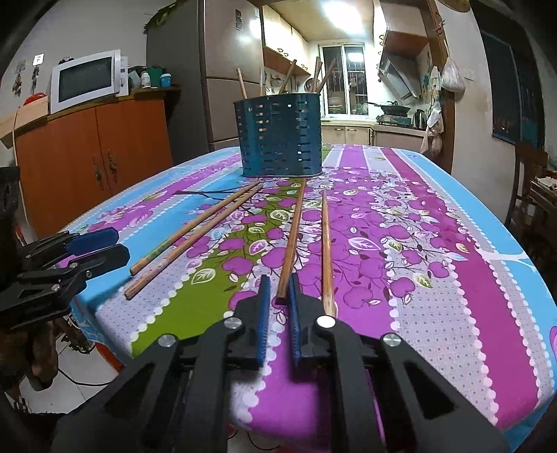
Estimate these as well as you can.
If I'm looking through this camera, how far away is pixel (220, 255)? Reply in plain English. The distance between the lens and pixel (220, 255) is 0.170 meters.
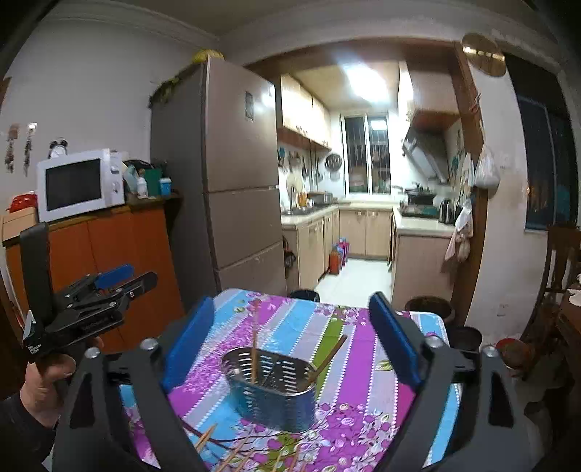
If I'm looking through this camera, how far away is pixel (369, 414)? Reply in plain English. The distance between the lens and pixel (369, 414) is 0.294 meters.
